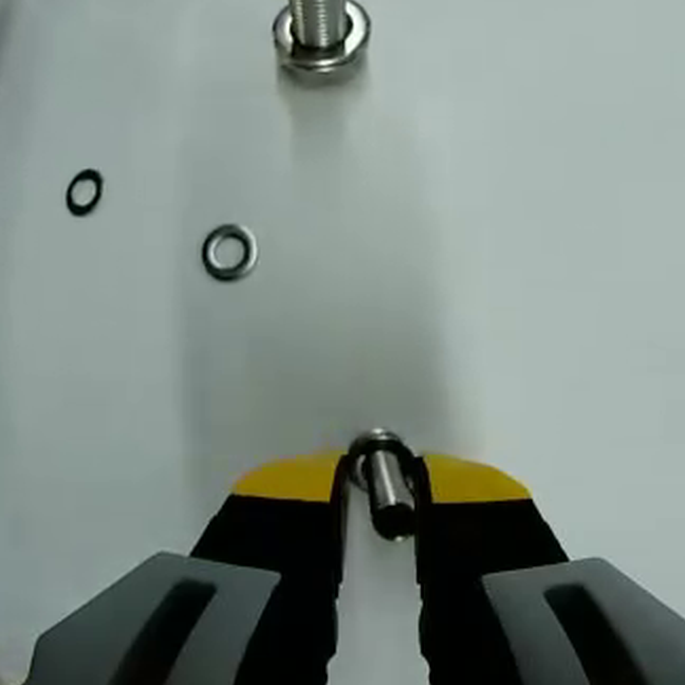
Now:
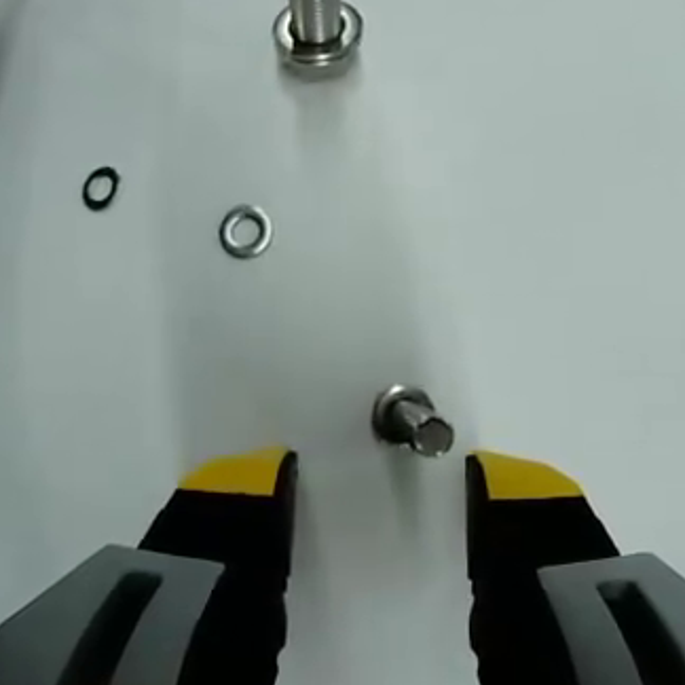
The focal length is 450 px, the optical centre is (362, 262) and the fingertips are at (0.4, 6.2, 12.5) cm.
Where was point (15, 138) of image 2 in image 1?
[7, 129]
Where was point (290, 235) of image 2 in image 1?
[279, 257]
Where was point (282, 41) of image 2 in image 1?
[282, 41]
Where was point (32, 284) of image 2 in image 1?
[16, 289]
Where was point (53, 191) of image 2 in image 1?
[42, 190]
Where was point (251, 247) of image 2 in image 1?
[235, 269]
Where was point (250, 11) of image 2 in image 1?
[253, 3]
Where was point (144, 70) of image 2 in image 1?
[139, 63]
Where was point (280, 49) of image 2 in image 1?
[279, 50]
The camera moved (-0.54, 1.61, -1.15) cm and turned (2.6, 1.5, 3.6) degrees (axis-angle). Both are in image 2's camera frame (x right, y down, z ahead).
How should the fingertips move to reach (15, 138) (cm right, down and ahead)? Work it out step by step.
Match in image 1: (7, 129)
Lens distortion: too large to triangulate
Depth by eye ≈ 16.6 cm
Right of the camera ≈ -17.0 cm
Down from the camera ≈ -6.1 cm
From the fingertips = (right, down, depth) - fingertips = (-17.0, -6.1, 16.6) - (0.4, 6.2, 12.5) = (-17.4, -12.3, 4.1) cm
Between the fingers? no
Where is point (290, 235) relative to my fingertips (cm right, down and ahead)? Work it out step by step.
Match in image 1: (279, 257)
Lens distortion: small
With the camera's turn undone = (279, 257) rotated by (-2.6, -1.5, -3.6) degrees = (267, 283)
Disparity in y = 283 - 235 = 48 px
Pixels from centre = 283 - 262 = 21 px
Depth = (focal length · move down - pixels from centre · move ahead) / disparity = (450 · 1.61 - 21 · (-1.15)) / 48 = (724.5 - (-24.15)) / 48 = 748.65 / 48 = 15.6 cm
Right of the camera = (x - centre x) · depth / focal length = (290 - 362) · 15.6 / 450 = -2.5 cm
Down from the camera = (y - centre y) · depth / focal length = (235 - 262) · 15.6 / 450 = -0.9 cm
From the fingertips = (right, down, depth) - fingertips = (-2.5, -0.9, 15.6) - (0.4, 6.2, 12.5) = (-2.9, -7.1, 3.1) cm
Between the fingers? no
